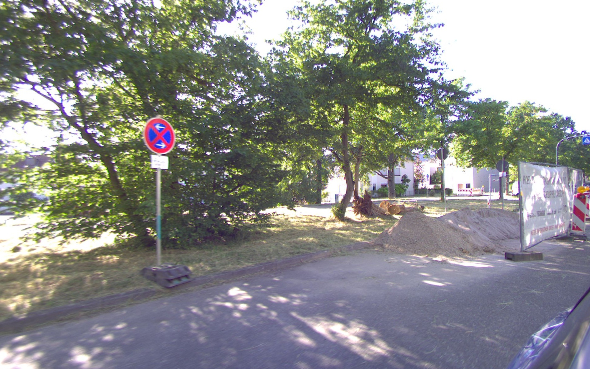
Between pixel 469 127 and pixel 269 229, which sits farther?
pixel 469 127

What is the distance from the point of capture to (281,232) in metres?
9.92

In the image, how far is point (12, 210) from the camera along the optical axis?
6.77 metres

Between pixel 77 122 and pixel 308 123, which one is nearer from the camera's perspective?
pixel 77 122

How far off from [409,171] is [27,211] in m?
60.7

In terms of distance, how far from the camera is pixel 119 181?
27.3 ft

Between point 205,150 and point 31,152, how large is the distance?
4343 mm

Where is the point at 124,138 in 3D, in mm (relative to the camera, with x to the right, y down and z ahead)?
(-3212, -831, 5804)

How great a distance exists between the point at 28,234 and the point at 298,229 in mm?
6987

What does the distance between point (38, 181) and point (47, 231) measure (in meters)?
1.55

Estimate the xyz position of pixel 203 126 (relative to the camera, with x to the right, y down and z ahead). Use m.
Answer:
(-2.12, -1.30, 7.19)

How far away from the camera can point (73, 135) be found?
21.9 ft

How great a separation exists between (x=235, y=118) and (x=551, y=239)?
8.85 m

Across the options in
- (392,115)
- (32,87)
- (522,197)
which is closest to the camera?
(522,197)

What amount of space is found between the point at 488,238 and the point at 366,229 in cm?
343

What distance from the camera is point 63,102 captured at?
7596mm

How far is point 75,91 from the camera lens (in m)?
6.95

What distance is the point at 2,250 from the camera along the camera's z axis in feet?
25.8

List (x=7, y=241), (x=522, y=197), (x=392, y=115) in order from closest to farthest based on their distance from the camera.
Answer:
(x=522, y=197) → (x=7, y=241) → (x=392, y=115)

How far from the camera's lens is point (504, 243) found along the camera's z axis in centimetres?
801

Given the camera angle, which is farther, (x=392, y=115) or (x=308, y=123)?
(x=392, y=115)

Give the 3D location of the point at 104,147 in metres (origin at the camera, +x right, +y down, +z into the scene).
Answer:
(-3.74, -0.70, 6.05)

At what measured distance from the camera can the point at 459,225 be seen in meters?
8.31
